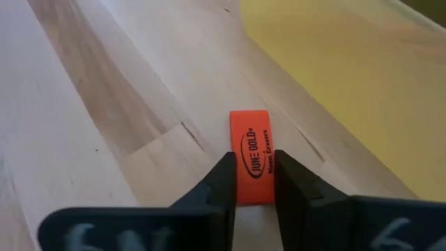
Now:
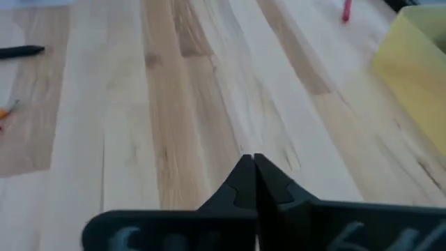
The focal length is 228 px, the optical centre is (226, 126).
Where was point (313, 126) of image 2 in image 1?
hidden
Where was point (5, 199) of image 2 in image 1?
out of view
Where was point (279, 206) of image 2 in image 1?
on the gripper
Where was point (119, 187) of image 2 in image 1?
out of view
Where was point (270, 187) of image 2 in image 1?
on the gripper
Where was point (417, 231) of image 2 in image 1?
on the gripper
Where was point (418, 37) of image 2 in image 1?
out of view
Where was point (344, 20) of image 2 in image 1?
out of view
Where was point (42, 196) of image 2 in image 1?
out of view
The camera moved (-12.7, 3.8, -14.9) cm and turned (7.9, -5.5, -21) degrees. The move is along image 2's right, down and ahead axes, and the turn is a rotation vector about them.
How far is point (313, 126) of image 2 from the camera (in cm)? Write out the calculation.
Same point in image 1: hidden, so can't triangulate
Depth: about 24.1 cm
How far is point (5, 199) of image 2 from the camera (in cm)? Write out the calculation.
Same point in image 1: out of view, so can't triangulate
Depth: about 18.0 cm
